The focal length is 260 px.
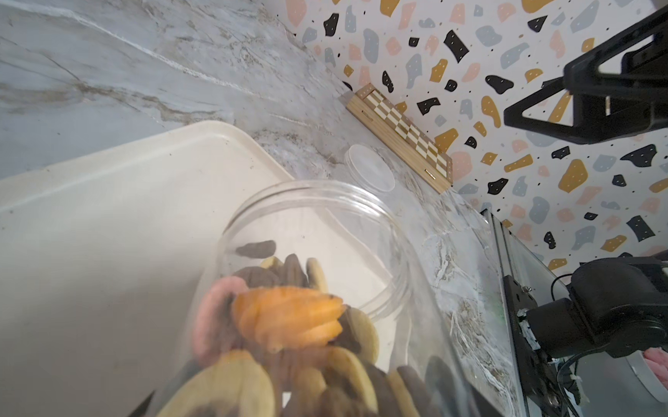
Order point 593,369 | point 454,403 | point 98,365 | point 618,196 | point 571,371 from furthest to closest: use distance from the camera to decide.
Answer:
point 618,196 > point 593,369 > point 571,371 > point 98,365 > point 454,403

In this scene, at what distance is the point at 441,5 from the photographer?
20.36 inches

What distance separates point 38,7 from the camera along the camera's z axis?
21.5 centimetres

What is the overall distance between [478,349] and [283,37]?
57.7cm

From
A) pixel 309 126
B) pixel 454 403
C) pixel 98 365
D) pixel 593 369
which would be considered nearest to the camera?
pixel 454 403

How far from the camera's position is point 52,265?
122 mm

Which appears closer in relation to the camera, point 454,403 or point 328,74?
point 454,403

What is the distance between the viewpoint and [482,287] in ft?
1.305

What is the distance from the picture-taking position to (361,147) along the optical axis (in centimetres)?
40.1

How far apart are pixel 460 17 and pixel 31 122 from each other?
0.623 metres

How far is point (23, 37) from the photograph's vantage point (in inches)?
7.49

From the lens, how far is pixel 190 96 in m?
0.262

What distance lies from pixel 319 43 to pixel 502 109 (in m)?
0.410

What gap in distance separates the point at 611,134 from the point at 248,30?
484 millimetres

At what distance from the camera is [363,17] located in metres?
0.561

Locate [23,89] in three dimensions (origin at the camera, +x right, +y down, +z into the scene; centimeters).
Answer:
(-21.3, -7.6, 16.7)

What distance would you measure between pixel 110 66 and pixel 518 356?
54.2 centimetres

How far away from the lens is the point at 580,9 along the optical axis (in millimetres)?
465

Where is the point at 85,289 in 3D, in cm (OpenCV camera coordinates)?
(-13.0, 4.0, 12.4)

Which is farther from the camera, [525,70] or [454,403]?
[525,70]

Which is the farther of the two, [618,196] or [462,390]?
[618,196]

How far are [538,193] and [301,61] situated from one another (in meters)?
0.559

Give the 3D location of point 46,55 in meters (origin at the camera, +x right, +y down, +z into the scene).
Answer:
(-0.223, -0.111, 0.192)
